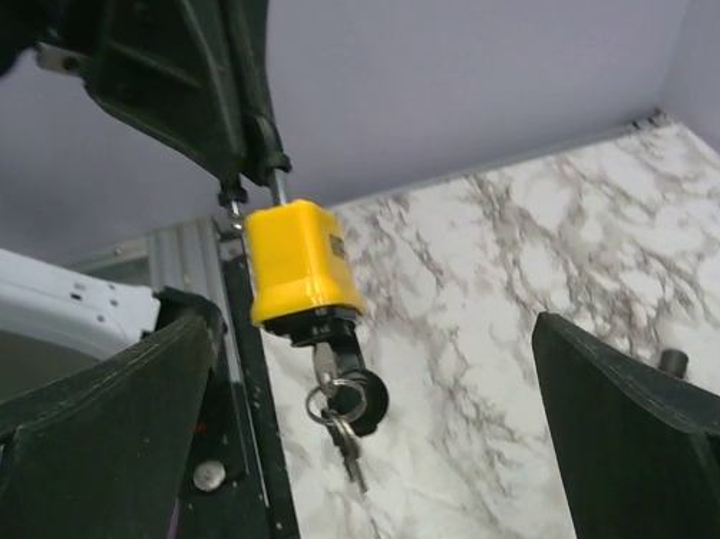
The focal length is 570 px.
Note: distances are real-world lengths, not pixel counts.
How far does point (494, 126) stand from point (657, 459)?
2.683ft

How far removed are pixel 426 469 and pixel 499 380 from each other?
12.5 cm

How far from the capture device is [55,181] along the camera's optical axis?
708mm

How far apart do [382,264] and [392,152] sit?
0.624 ft

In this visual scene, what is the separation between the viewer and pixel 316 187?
826 mm

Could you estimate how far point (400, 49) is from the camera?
2.327 feet

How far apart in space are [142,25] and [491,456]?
18.96 inches

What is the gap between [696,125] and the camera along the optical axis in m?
0.848

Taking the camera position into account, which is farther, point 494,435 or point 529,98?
point 529,98

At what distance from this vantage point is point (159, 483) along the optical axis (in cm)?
11.9

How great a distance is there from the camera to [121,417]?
0.337 ft

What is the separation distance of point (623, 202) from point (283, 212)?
27.80 inches

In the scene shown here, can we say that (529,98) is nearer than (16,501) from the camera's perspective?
No

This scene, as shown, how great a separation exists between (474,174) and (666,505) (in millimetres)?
783

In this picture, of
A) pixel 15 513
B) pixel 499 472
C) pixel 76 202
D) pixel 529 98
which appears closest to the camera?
pixel 15 513

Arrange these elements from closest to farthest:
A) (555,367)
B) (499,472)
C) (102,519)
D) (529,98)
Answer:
1. (102,519)
2. (555,367)
3. (499,472)
4. (529,98)

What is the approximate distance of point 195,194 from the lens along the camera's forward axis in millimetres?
786

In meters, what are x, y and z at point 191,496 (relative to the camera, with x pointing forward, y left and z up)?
(0.554, 0.161, -0.218)

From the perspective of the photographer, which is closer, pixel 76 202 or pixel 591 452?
pixel 591 452

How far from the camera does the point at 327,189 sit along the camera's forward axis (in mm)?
834

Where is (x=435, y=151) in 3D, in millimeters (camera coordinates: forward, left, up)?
(841, -114, 179)

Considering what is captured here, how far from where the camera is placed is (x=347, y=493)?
540 mm

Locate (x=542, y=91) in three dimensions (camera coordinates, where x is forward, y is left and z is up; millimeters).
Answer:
(822, -275, 268)
